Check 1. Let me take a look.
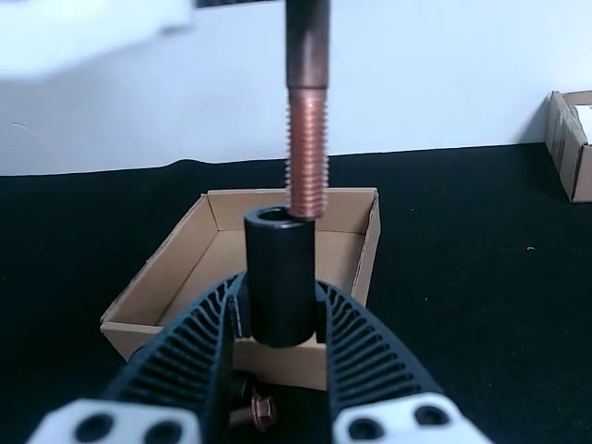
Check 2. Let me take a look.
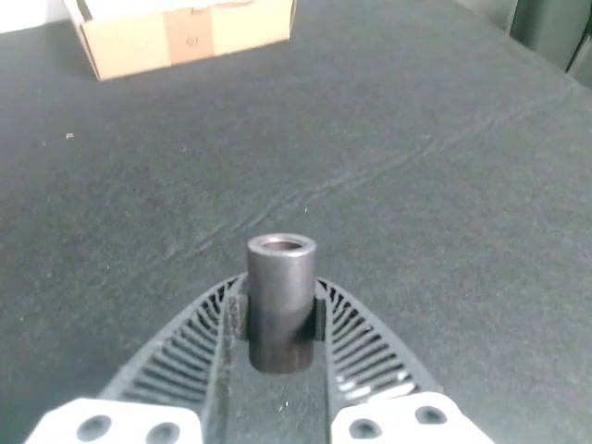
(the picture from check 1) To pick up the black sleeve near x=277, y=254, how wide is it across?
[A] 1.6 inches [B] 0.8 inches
[B] 0.8 inches
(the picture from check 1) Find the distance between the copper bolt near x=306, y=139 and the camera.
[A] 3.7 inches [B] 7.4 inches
[A] 3.7 inches
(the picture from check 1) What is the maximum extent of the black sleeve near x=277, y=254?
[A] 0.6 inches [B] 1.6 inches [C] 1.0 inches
[B] 1.6 inches
